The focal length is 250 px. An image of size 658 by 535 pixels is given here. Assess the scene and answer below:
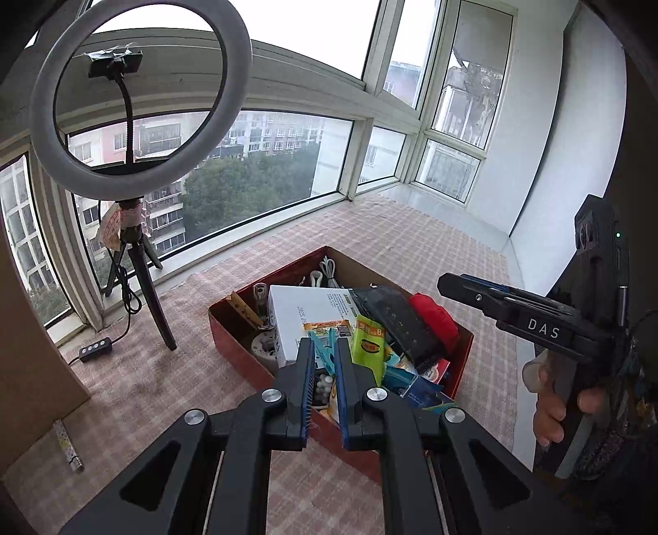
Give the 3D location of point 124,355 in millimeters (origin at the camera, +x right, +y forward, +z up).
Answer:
(-306, 283, -115)

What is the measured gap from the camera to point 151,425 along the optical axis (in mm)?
222

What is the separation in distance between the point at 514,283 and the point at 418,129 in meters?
1.010

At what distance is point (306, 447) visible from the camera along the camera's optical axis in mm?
257

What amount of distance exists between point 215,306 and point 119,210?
0.175 metres

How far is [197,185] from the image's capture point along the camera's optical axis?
441mm

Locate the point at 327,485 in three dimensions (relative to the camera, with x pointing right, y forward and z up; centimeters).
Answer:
(0.2, 22.1, -23.8)

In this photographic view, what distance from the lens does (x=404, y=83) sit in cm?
88.3

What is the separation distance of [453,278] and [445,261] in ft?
1.967

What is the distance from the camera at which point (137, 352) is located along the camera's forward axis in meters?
0.295

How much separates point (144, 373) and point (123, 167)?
0.887 ft

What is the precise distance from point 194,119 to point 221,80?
188mm

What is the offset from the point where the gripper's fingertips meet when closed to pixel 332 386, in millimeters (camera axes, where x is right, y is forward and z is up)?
(8, 126, -80)

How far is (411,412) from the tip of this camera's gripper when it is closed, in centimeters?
6.9

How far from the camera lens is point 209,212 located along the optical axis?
50.3 centimetres

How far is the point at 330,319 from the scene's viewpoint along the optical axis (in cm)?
31.9

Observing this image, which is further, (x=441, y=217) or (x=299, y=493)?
(x=441, y=217)

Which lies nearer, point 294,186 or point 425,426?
point 425,426

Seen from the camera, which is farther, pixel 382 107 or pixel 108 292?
pixel 382 107

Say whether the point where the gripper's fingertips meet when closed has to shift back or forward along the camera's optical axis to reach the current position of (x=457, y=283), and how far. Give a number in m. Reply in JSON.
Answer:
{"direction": "forward", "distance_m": 0.042}

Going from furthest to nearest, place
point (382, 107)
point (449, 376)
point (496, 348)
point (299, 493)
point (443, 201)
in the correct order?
point (443, 201), point (382, 107), point (496, 348), point (449, 376), point (299, 493)

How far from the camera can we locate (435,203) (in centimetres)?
122.8

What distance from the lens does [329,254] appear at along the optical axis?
0.457 meters

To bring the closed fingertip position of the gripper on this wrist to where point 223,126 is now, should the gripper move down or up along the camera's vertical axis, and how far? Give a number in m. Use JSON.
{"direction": "up", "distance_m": 0.211}

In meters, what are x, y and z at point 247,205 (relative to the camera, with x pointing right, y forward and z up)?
(-0.194, 0.594, 0.184)

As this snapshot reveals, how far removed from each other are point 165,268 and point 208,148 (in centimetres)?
28.6

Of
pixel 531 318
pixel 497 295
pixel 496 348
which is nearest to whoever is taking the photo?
pixel 531 318
